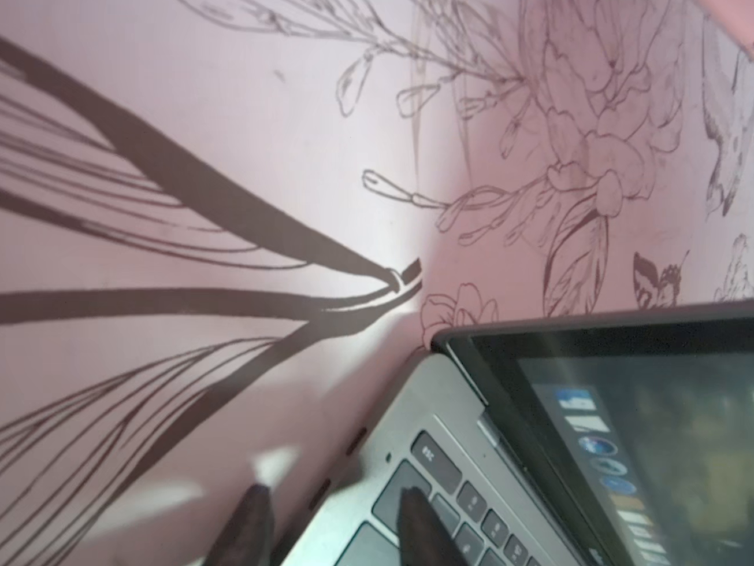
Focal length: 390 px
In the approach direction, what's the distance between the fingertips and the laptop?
1.3 cm
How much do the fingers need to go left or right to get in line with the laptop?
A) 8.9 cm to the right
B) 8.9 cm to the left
A) 8.9 cm to the right
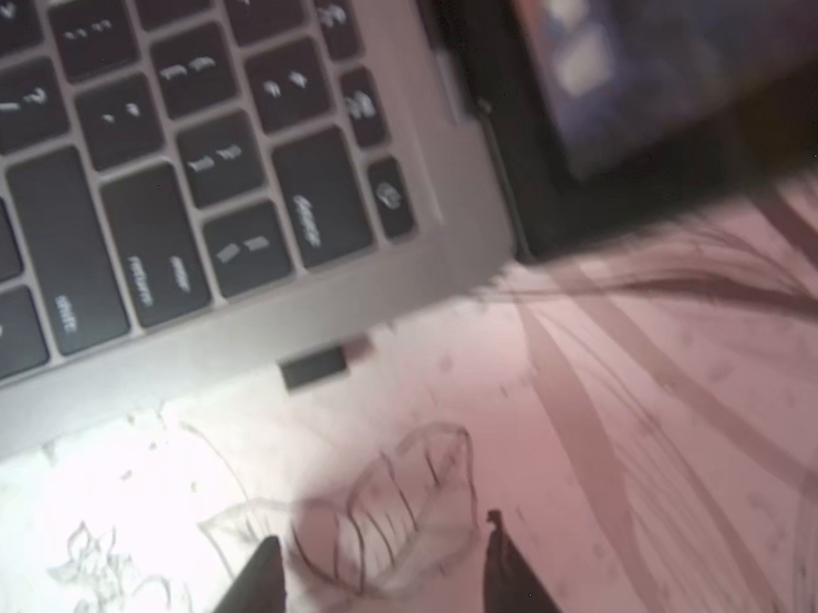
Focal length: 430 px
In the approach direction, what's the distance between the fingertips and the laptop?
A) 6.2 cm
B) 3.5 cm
B) 3.5 cm
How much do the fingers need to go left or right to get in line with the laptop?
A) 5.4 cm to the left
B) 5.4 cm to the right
A) 5.4 cm to the left
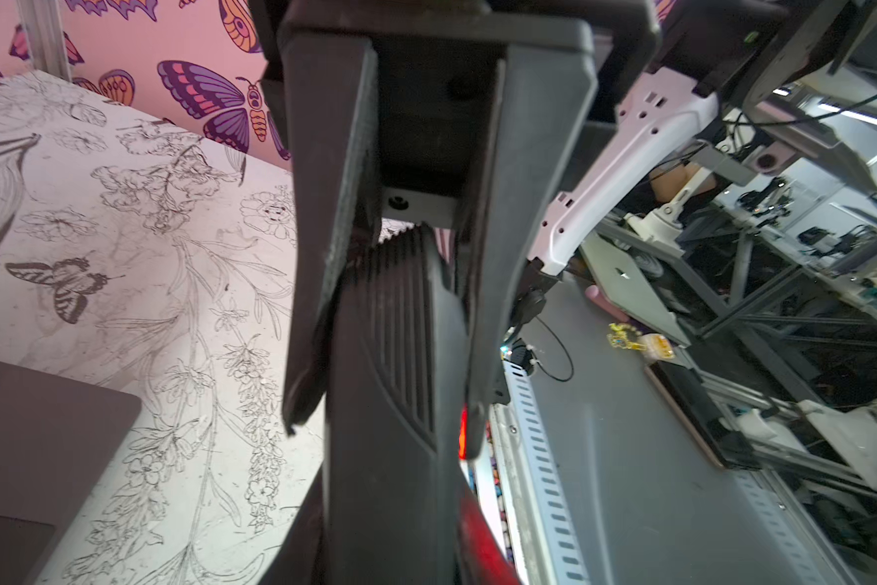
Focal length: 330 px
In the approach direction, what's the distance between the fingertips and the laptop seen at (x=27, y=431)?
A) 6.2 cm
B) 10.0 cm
B) 10.0 cm
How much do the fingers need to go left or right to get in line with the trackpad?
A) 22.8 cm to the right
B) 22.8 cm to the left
B) 22.8 cm to the left
